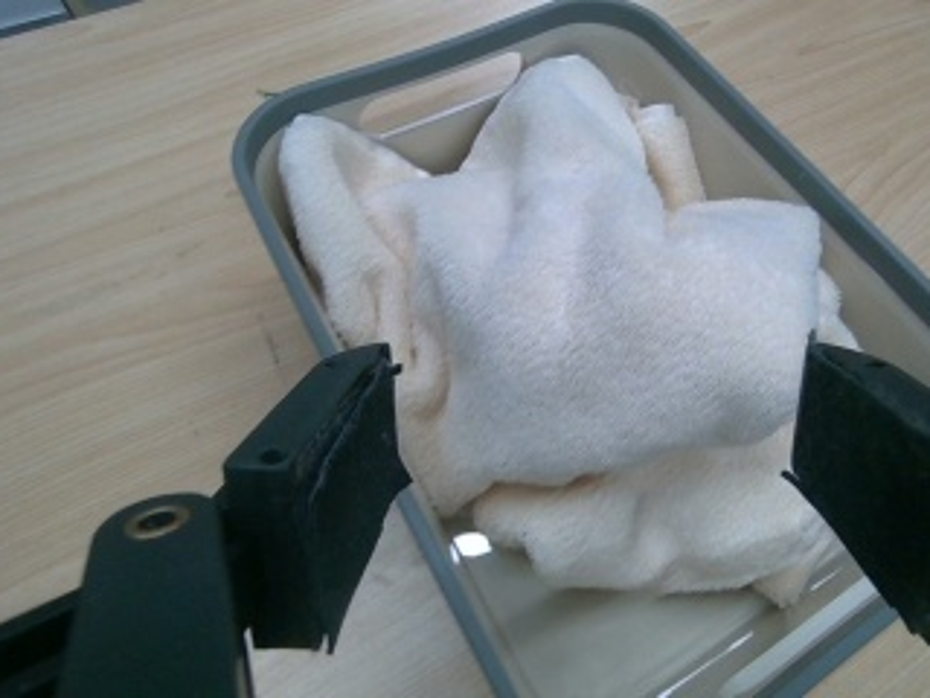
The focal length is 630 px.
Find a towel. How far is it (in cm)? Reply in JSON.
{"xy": [588, 303], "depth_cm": 18.8}
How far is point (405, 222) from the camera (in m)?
0.242
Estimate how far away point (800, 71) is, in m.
0.408
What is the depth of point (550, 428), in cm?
18.8
